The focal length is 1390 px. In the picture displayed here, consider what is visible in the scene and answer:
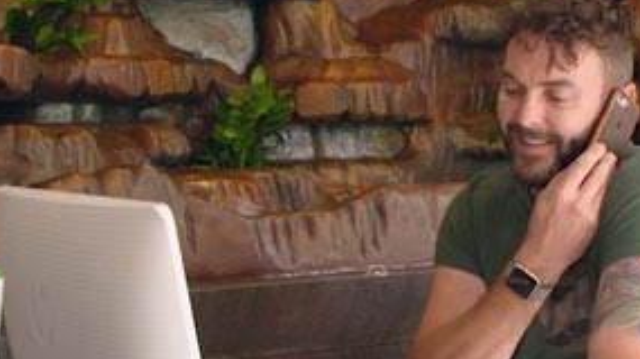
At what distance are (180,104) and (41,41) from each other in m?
0.52

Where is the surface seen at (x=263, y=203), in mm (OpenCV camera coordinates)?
(-157, 67, 3954)

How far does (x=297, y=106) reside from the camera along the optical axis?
14.6 ft

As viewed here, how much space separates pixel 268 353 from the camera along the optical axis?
3647 mm

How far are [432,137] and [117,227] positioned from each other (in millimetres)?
3286

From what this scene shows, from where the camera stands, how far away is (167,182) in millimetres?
3731

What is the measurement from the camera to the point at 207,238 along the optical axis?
146 inches

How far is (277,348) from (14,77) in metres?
1.06

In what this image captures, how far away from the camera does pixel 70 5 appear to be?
4.22 m

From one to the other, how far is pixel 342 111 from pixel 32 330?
2.66 meters

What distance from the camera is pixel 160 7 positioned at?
4.56 metres

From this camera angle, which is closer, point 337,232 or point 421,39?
point 337,232

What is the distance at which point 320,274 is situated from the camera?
381cm

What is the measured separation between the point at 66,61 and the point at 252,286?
966mm

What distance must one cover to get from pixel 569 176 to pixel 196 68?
228 centimetres

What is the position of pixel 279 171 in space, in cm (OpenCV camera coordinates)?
(-12, -2, 411)

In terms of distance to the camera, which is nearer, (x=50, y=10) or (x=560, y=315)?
(x=560, y=315)

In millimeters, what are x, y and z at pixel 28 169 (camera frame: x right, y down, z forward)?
(-772, -26, 3780)

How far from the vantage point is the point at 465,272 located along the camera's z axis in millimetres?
2582

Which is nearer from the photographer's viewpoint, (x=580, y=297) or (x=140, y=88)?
(x=580, y=297)

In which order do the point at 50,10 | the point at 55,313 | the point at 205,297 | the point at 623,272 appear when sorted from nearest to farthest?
the point at 55,313 < the point at 623,272 < the point at 205,297 < the point at 50,10

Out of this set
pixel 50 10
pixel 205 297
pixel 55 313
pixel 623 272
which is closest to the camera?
pixel 55 313

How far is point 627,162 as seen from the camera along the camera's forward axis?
2.34m
